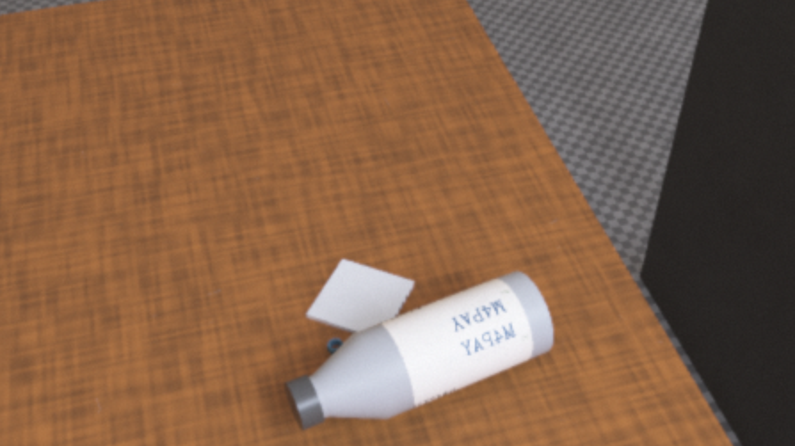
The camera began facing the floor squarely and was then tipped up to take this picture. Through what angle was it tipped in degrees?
roughly 45°
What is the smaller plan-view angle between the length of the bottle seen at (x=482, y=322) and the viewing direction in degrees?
roughly 65°
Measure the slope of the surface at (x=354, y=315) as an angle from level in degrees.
roughly 0°
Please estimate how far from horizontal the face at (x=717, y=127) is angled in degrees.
roughly 90°
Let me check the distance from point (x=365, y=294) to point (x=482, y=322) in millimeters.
roughly 110 mm
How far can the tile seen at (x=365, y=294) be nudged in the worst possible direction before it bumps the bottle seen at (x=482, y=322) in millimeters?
roughly 19 mm
